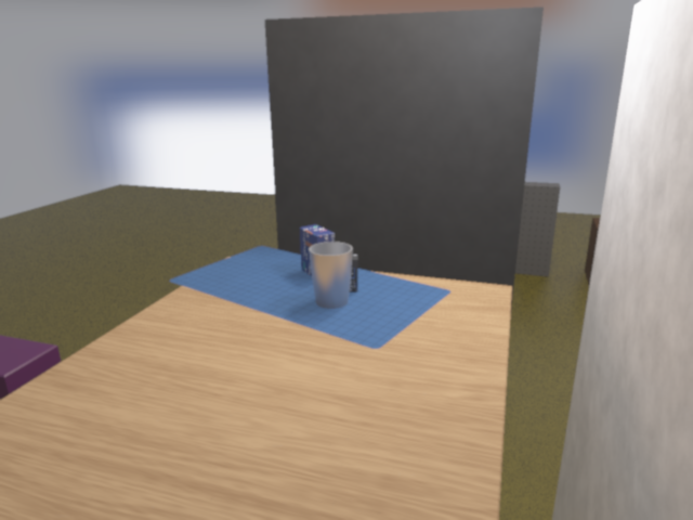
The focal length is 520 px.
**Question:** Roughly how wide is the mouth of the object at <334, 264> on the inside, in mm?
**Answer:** Approx. 81 mm

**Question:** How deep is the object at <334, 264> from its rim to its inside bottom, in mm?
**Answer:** Approx. 113 mm

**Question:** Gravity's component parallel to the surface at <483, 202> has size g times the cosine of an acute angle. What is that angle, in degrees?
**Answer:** Approx. 0 deg

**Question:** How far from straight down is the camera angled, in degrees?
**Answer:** Approx. 70 deg

